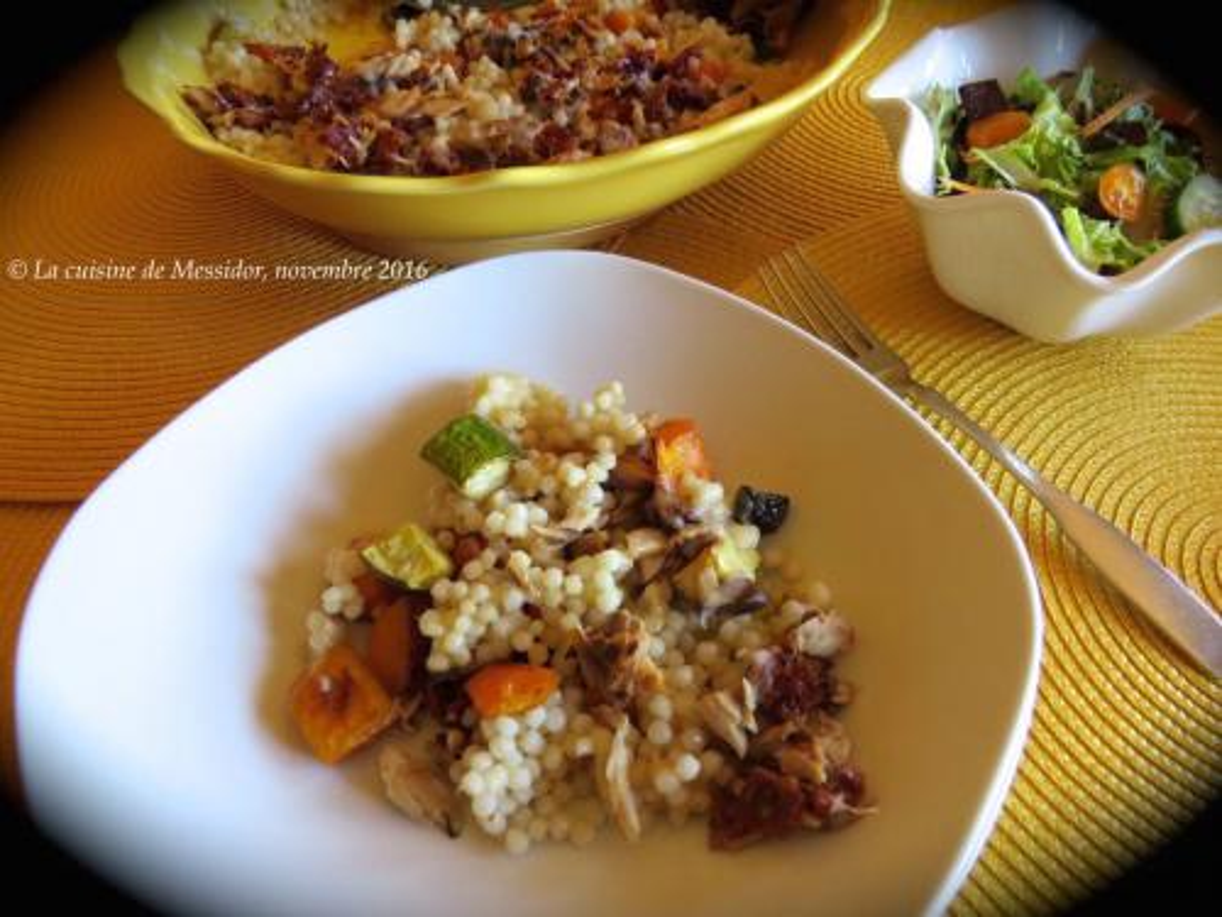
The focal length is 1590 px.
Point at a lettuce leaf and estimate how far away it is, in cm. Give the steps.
Position in the image: (1037, 155)
Edge pixels: (983, 187), (1071, 118)
Apparent span = √((1071 − 983)² + (187 − 118)²) = 112 px
True span ≈ 3.7 cm
Distance from the camera = focal length × true span ÷ apparent span = 1590 × 3.7 ÷ 112 = 52.5 cm
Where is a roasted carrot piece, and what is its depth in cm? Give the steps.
Position in the image: (340, 705)
Edge pixels: (336, 761), (343, 644)
Apparent span = √((343 − 336)² + (761 − 644)²) = 117 px
True span ≈ 3.0 cm
Distance from the camera = focal length × true span ÷ apparent span = 1590 × 3.0 ÷ 117 = 40.8 cm
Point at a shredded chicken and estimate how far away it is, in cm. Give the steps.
Position in the image: (619, 781)
Edge pixels: (619, 717), (629, 839)
Apparent span = √((629 − 619)² + (839 − 717)²) = 122 px
True span ≈ 3.0 cm
Distance from the camera = focal length × true span ÷ apparent span = 1590 × 3.0 ÷ 122 = 39.1 cm
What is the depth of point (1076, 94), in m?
0.562
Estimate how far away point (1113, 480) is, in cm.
46.5
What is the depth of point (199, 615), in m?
0.423
